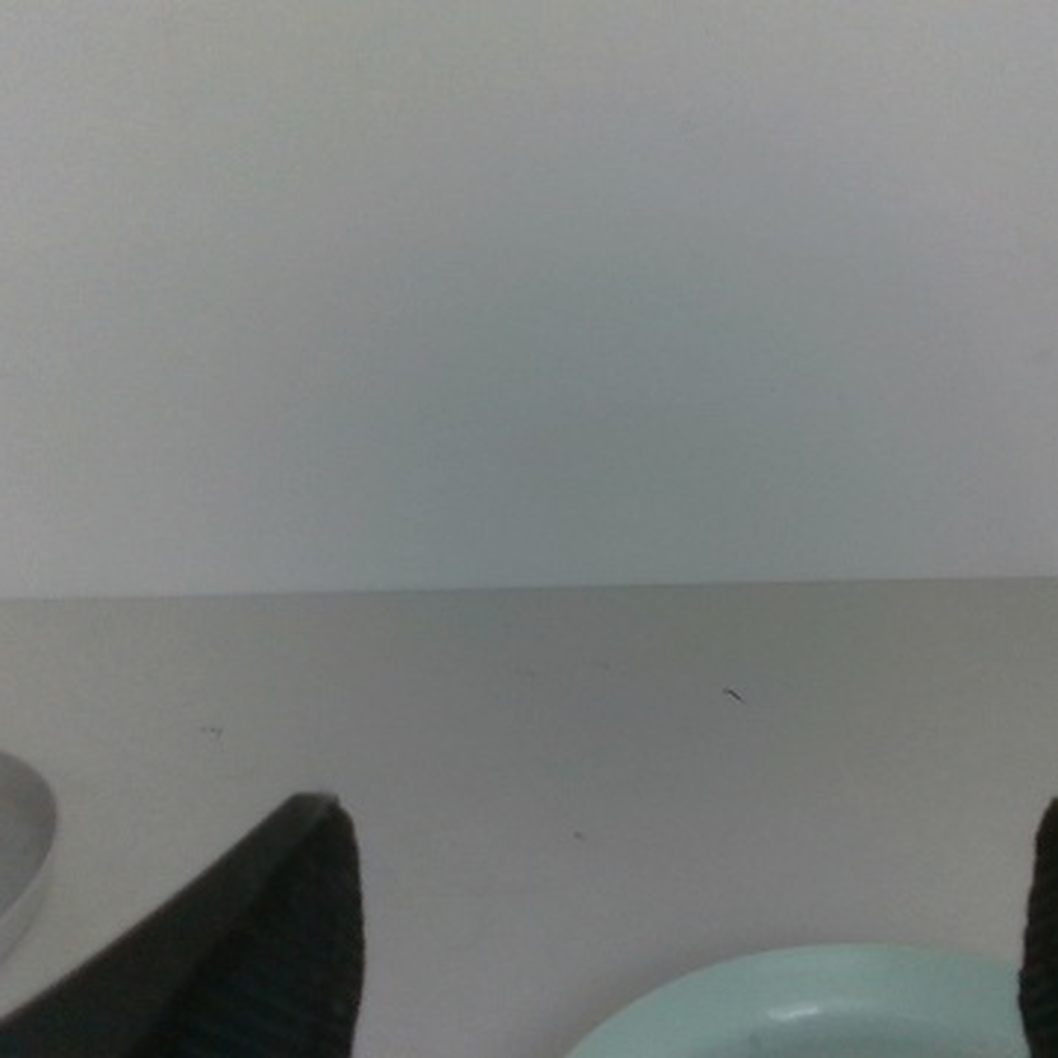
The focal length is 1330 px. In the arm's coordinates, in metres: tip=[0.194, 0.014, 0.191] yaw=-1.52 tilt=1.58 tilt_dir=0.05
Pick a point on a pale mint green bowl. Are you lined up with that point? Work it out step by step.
Pale mint green bowl: pixel (836, 1000)
Spot straight below the gripper: below the image
Error right in the image ≈ 0.045 m
Error up in the image ≈ 0.200 m
Image right, in the arm's axes = (cos(yaw), sin(yaw)) = (cos(-1.52), sin(-1.52)) = (0.051, -0.999)
Image up, in the arm's axes = (-sin(yaw), cos(yaw)) = (0.999, 0.051)
Move = error right × image right + error up × image up = 0.045 × (0.051, -0.999) + 0.200 × (0.999, 0.051) = (0.202, -0.035) m
Target = tip + move = (0.194, 0.014) + (0.202, -0.035) = (0.396, -0.021) m
Length of the move = √(0.202² + (-0.035)²) = 0.205 m
Lined up (within 0.02 m)? 0.205 ≥ 0.02, so no
